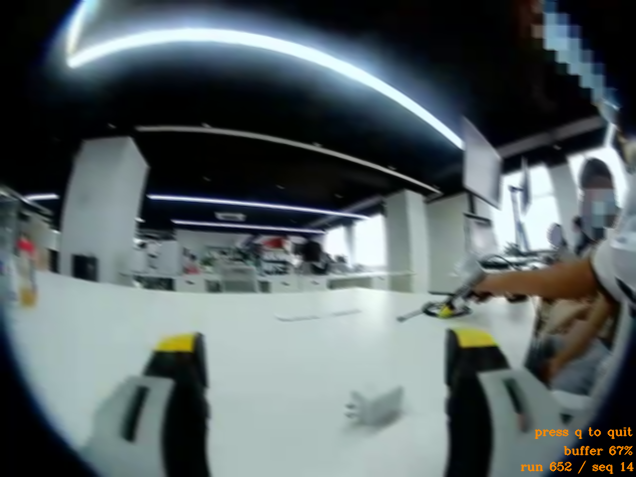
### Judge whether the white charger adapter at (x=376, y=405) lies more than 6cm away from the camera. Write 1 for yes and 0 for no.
1

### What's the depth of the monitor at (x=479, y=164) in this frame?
~79cm

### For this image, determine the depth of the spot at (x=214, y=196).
~472cm

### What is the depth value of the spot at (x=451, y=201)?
~500cm

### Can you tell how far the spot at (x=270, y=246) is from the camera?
~648cm

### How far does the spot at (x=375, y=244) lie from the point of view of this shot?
~613cm

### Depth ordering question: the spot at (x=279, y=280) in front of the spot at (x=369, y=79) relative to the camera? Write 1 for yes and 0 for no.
0

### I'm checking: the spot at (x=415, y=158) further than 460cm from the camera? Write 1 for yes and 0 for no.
0

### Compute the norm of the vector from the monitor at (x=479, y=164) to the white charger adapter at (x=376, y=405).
~111cm

